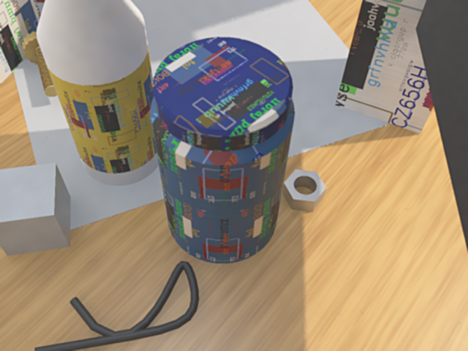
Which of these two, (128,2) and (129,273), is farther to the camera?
(129,273)

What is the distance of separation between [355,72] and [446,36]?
108 millimetres

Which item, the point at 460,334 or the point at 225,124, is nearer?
the point at 225,124

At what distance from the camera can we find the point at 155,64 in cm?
44.3

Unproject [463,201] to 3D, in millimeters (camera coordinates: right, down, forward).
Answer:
(110, 12, 242)

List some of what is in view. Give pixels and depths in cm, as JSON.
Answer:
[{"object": "nut", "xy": [307, 182], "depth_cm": 36.4}]

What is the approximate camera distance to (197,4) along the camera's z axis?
1.622 ft

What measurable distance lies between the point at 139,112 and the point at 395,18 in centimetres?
18.0

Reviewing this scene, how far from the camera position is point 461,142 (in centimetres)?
24.9

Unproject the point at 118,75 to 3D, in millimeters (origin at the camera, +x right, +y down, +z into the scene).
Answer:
(-66, -56, 287)

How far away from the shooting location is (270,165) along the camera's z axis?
0.840ft

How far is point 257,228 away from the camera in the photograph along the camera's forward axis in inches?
11.87

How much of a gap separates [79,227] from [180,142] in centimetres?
13.9

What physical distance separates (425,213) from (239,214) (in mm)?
154

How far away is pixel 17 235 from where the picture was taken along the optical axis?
31.5cm

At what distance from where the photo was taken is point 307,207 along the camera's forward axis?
353 millimetres

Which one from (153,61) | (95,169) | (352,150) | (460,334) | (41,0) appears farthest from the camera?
(41,0)

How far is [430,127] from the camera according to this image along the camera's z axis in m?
0.406
